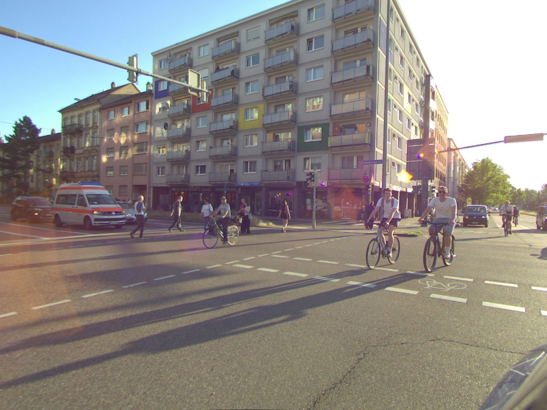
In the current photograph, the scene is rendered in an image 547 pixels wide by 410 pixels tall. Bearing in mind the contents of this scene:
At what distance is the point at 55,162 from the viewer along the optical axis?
60821 millimetres

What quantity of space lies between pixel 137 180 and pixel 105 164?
30.1ft

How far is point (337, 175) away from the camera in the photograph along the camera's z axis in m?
30.5

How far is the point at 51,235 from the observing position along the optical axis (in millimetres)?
14054

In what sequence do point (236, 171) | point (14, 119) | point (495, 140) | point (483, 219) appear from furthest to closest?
point (14, 119) > point (236, 171) > point (483, 219) > point (495, 140)

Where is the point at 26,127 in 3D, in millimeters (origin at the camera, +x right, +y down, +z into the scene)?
(-45035, -13535, 58703)

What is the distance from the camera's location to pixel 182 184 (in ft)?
138

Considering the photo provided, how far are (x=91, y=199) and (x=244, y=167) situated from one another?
20597 mm

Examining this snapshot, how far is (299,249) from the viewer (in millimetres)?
10465

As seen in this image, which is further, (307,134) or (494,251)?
(307,134)

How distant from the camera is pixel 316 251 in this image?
10.1m

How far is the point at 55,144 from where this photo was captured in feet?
199

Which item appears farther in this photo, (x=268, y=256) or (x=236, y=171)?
(x=236, y=171)

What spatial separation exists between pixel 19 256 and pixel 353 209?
1291 inches

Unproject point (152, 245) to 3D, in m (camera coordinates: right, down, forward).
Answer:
(-4.06, 1.32, 11.11)

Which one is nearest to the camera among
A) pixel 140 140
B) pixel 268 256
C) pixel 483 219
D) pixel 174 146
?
pixel 268 256

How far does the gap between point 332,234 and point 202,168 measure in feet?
93.0

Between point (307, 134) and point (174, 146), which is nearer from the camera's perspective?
point (307, 134)

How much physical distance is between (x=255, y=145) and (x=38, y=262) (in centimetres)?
2949

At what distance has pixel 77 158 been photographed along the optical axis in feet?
186

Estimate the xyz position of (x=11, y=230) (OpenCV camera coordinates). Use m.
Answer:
(-13.06, 1.21, 15.99)

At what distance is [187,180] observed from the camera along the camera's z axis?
135ft

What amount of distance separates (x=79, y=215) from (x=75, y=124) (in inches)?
1924
